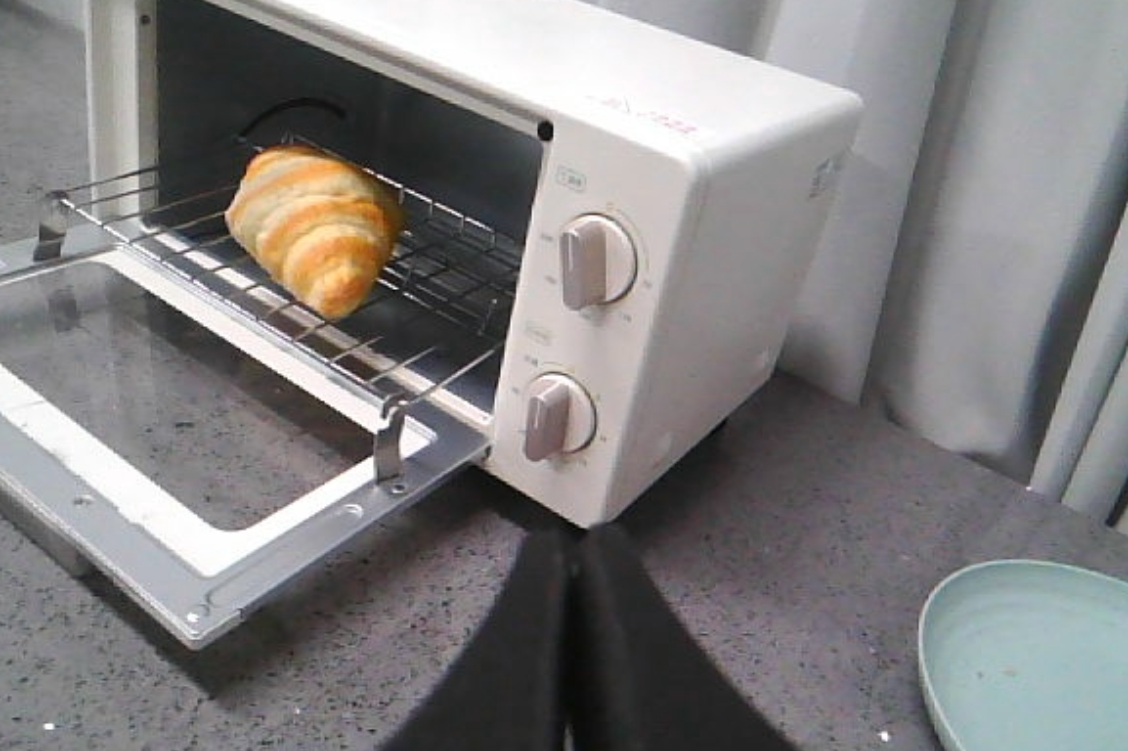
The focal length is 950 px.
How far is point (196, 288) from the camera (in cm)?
52.7
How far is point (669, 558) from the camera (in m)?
0.480
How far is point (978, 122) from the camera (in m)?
0.591
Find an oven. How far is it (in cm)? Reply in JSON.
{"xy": [610, 180], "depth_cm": 37.9}
